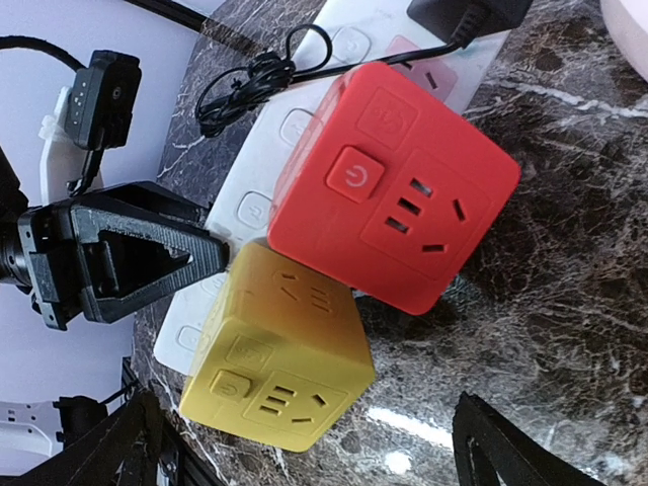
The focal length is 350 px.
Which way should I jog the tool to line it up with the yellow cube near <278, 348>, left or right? Looks like left.
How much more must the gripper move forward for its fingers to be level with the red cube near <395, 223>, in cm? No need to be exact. Looks like 3 centimeters.
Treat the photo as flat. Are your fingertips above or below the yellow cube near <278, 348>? The fingertips appear below the yellow cube near <278, 348> in the photo.
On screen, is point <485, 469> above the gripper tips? No.
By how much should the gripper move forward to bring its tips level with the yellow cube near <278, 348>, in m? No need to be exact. Around 0.02 meters forward.
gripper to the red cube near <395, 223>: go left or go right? Right for the red cube near <395, 223>.
